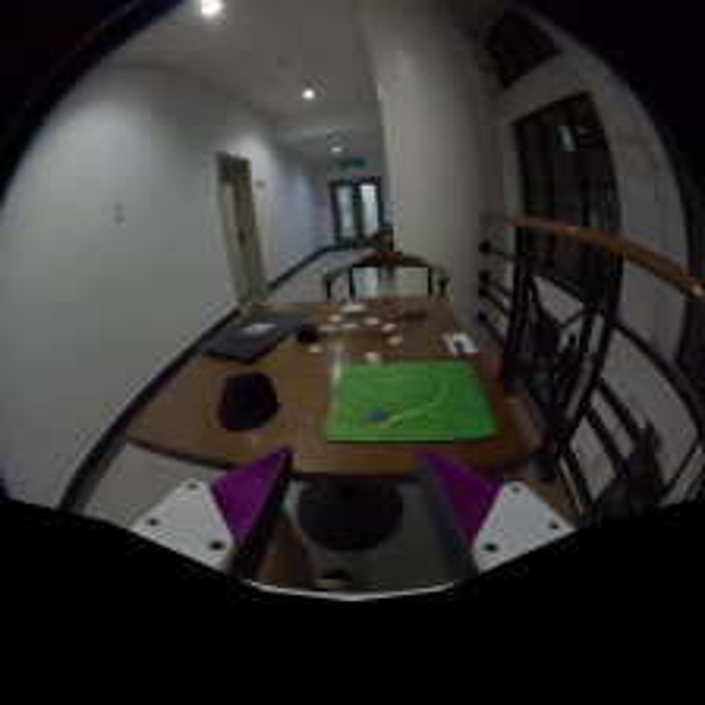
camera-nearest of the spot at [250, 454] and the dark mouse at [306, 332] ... The spot at [250, 454].
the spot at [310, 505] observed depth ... 973 mm.
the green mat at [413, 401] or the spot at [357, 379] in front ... The green mat at [413, 401].
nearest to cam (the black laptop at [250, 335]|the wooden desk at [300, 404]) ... The wooden desk.
